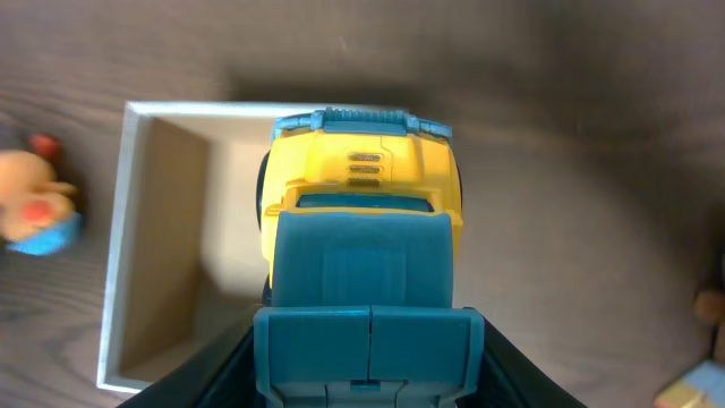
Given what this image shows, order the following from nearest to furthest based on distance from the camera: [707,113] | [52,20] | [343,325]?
[343,325]
[707,113]
[52,20]

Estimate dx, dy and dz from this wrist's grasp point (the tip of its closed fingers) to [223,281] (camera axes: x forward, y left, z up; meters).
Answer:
(0.238, 0.123, -0.037)

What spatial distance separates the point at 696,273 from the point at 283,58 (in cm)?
38.8

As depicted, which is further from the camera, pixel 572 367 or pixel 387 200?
pixel 572 367

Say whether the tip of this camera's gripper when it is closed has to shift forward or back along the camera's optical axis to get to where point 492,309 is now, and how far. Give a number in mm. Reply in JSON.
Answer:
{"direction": "forward", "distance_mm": 208}

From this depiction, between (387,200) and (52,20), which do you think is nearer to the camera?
(387,200)

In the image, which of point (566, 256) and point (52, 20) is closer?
point (566, 256)

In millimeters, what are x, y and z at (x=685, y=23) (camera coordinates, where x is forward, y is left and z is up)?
(299, -267, 147)

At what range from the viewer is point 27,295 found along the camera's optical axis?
0.357 meters

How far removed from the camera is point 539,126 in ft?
1.010

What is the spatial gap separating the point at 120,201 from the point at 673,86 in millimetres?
433

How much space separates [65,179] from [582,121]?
482 millimetres

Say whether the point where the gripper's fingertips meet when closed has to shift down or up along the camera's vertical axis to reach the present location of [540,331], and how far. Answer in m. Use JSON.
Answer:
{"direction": "down", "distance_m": 0.070}

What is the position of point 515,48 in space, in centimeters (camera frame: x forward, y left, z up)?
(31.4, -13.5, 13.3)

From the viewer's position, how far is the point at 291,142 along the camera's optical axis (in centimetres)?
9.4

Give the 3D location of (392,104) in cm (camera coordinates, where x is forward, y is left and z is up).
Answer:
(32.4, -2.9, 8.6)

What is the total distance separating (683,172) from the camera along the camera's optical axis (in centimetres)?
29.2

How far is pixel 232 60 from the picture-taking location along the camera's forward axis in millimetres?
346

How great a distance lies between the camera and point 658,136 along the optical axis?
29.6 cm

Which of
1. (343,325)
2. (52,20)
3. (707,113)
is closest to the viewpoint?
(343,325)

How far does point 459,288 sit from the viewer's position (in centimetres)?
30.7

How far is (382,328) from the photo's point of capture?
69mm

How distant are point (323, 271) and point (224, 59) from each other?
0.333 meters

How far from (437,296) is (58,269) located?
0.420m

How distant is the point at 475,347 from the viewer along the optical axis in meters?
0.070

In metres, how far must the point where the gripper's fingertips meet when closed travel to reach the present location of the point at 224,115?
0.193

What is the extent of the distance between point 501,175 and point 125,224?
29.0 cm
